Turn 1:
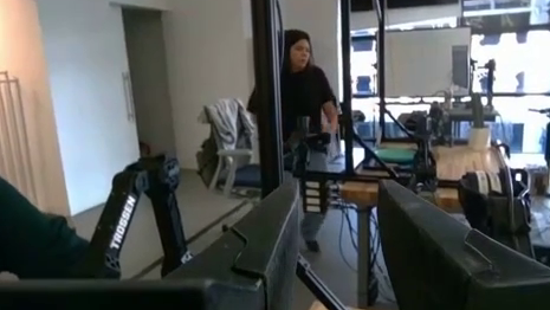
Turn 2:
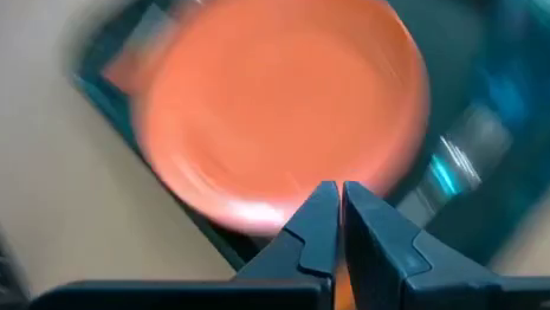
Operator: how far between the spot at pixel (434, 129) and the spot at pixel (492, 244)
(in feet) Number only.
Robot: 0.3
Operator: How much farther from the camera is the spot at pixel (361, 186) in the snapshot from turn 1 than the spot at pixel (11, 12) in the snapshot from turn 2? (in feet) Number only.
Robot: 4.6
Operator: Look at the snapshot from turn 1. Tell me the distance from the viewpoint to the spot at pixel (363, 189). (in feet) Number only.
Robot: 6.2
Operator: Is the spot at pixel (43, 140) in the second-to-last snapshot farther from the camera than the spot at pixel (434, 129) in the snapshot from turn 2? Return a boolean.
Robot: True
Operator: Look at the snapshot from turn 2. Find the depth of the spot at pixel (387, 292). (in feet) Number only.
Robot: 0.2
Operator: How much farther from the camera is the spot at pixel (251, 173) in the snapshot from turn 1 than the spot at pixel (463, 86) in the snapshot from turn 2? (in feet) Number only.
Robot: 8.7
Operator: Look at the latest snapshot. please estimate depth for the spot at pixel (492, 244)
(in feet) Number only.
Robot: 0.9
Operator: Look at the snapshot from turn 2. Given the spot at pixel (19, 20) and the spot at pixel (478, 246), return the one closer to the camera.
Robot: spot at pixel (478, 246)
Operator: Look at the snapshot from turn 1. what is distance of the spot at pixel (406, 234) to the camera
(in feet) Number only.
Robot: 0.3
